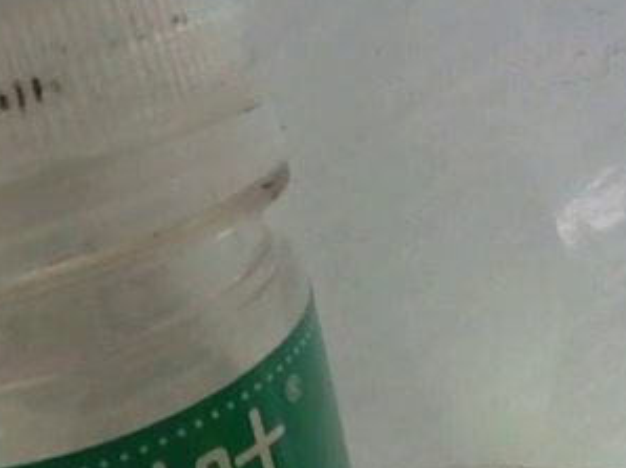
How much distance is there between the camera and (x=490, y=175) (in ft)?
0.308

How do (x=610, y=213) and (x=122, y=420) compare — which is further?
(x=610, y=213)

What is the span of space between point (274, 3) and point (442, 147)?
0.079 ft

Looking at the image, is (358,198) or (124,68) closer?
(124,68)

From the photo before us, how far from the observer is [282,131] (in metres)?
0.090

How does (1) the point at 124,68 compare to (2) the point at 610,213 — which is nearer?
(1) the point at 124,68

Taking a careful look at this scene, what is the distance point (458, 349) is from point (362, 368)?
1.2 cm

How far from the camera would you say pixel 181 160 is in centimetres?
6.4

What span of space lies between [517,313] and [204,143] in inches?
1.95

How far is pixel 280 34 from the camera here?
87mm

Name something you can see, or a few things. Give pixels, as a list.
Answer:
- clear bottle (99, 431)

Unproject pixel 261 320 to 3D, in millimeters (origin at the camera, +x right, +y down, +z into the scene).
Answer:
(-4, 7, 67)

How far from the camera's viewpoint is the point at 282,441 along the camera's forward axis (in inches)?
2.63

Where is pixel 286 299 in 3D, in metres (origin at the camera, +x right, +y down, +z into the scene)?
(-0.002, 0.005, 0.070)

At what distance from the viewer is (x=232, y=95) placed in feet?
0.232

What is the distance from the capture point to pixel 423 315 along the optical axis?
9.9 centimetres

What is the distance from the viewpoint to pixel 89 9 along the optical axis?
5.9 cm

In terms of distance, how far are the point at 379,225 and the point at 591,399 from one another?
35 millimetres
